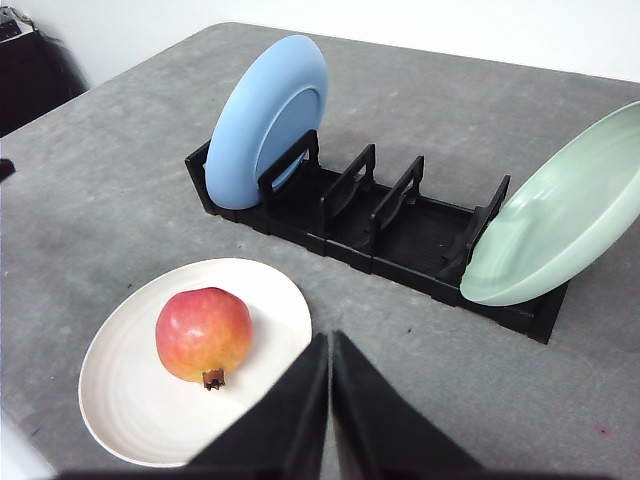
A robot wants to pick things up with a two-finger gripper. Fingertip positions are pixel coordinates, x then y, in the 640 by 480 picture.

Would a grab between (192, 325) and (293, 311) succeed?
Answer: No

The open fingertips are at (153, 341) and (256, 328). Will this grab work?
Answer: Yes

